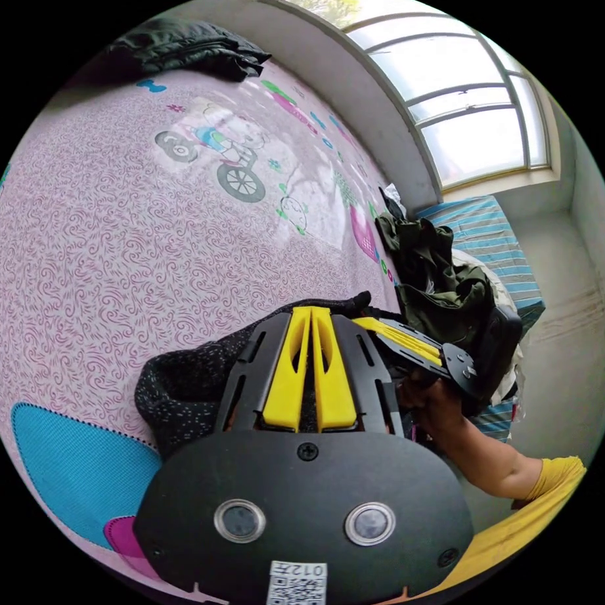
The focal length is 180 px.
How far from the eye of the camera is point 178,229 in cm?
10.0

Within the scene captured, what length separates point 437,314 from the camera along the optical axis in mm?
420

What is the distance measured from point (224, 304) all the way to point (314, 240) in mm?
135

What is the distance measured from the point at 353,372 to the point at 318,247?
0.165 metres

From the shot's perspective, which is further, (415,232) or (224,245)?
(415,232)

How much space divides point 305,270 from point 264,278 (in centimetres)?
5.5

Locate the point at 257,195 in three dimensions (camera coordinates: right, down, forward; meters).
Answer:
(-0.042, -0.103, 0.158)

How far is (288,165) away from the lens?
209mm

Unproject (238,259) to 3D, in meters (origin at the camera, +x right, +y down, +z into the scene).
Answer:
(-0.048, -0.032, 0.130)

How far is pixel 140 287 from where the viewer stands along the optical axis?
0.079 metres

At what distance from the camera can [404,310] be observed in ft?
1.401

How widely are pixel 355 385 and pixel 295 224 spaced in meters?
0.168

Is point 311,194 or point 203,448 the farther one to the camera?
point 311,194

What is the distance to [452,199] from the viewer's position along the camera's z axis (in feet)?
4.079

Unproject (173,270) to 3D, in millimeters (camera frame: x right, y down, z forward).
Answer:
(-78, -20, 95)

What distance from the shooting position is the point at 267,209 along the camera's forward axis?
16.2 centimetres

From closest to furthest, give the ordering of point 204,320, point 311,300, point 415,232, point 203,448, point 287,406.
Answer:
point 203,448 → point 287,406 → point 204,320 → point 311,300 → point 415,232

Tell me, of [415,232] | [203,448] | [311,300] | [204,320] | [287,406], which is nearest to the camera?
[203,448]

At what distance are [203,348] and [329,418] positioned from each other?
0.230ft

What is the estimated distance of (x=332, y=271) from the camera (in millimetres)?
218

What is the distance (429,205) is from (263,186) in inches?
71.40

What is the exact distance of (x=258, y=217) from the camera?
0.153 metres

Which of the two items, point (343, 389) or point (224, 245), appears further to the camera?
point (224, 245)
